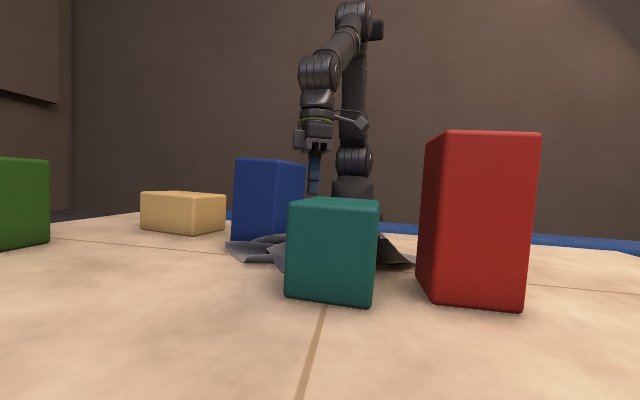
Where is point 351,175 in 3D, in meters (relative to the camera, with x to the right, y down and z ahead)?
(0.110, -0.085, 0.984)

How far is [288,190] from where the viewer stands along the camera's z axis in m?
0.477

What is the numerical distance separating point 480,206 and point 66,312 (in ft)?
1.253

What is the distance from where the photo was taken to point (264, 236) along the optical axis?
0.452 m

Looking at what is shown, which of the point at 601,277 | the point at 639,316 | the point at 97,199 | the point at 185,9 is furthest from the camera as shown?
the point at 97,199

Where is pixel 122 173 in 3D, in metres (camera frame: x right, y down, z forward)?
(-1.226, -0.165, 1.753)

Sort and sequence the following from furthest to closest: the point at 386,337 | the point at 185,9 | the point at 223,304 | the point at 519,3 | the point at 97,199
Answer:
the point at 97,199 > the point at 185,9 > the point at 519,3 > the point at 223,304 > the point at 386,337

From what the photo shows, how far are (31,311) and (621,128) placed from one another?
208.1 cm

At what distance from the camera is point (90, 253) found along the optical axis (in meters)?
0.403

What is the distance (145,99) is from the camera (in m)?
1.702

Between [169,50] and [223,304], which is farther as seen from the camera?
[169,50]

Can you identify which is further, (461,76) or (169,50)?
(169,50)

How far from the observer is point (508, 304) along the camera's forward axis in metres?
0.278

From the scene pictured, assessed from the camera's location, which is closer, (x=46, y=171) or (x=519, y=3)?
(x=46, y=171)

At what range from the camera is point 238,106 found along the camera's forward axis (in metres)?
1.623

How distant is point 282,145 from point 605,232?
1.705m

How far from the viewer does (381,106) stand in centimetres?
151.2

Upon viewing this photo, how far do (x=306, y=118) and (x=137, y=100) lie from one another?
1.655 meters

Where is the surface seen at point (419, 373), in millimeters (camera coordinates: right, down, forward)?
(65, 113, 184)

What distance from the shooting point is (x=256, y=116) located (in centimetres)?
161.2

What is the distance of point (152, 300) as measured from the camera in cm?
26.7

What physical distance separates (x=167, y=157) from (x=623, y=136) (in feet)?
7.908

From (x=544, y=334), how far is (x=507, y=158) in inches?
6.27
